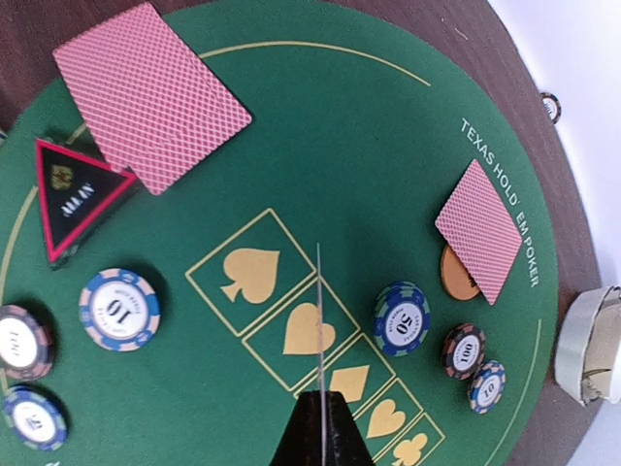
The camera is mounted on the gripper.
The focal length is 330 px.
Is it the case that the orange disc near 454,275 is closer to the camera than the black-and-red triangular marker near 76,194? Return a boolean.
False
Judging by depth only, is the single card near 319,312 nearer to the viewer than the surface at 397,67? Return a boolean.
True
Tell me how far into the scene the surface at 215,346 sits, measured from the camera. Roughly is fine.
16 cm.
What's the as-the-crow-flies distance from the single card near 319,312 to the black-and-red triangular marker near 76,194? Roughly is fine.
My estimate is 14 cm.
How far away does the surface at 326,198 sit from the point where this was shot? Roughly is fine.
It's 18 cm away.
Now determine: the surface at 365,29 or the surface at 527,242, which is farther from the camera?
I think the surface at 527,242.
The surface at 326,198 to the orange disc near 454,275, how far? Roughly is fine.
I get 11 cm.
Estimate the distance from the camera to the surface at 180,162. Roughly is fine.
The camera is 14 cm from the surface at 180,162.
